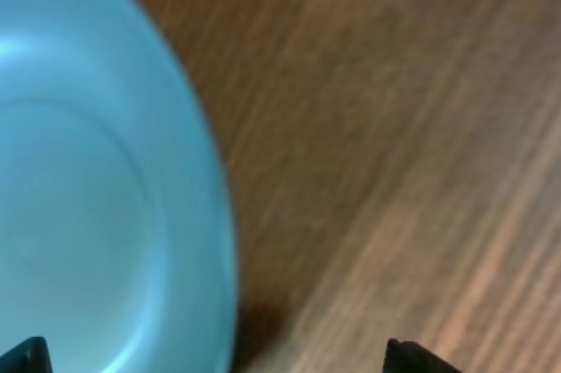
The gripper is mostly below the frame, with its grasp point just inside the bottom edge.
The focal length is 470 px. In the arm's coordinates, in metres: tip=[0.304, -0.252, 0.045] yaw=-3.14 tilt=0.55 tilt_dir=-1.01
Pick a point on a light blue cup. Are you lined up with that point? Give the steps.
Light blue cup: at (0, 210)
Going straight down, the gripper lands at: (285, 304)
Error right in the image ≈ -0.115 m
Error up in the image ≈ 0.028 m
Image right, in the arm's axes = (cos(yaw), sin(yaw)) = (cos(-3.14), sin(-3.14)) = (-1.000, -0.002)
Image up, in the arm's axes = (-sin(yaw), cos(yaw)) = (0.002, -1.000)
Move = error right · image right + error up · image up = -0.115 · (-1.000, -0.002) + 0.028 · (0.002, -1.000) = (0.115, -0.028) m
Goal = tip + move = (0.304, -0.252) + (0.115, -0.028) = (0.419, -0.280) m
Length of the move = √(0.115² + (-0.028)²) = 0.118 m
Lined up (within 0.02 m)? 0.118 ≥ 0.02, so no
